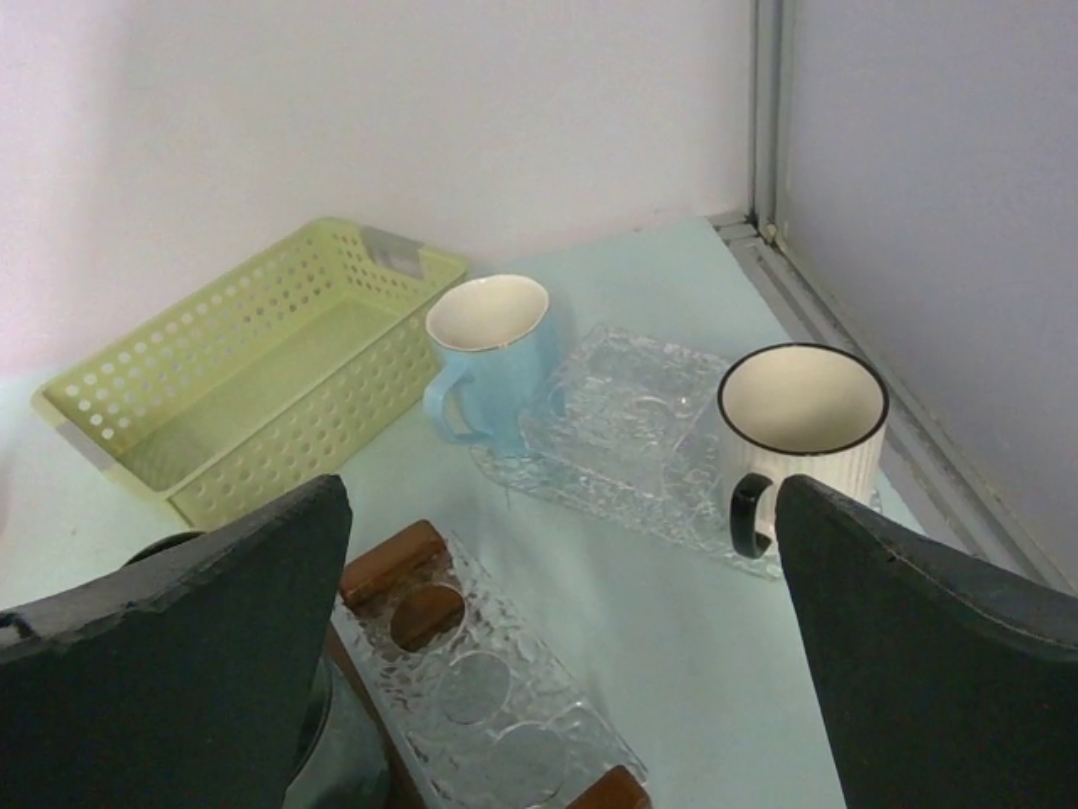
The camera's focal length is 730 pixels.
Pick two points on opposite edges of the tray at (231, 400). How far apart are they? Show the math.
Actual size ~ 29.5 cm
Opposite edges: (108, 476), (463, 260)
Apparent size = sqrt((463 - 108)**2 + (476 - 260)**2) = 416 px
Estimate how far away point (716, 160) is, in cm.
73.3
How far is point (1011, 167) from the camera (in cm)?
40.9
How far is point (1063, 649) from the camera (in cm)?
6.5
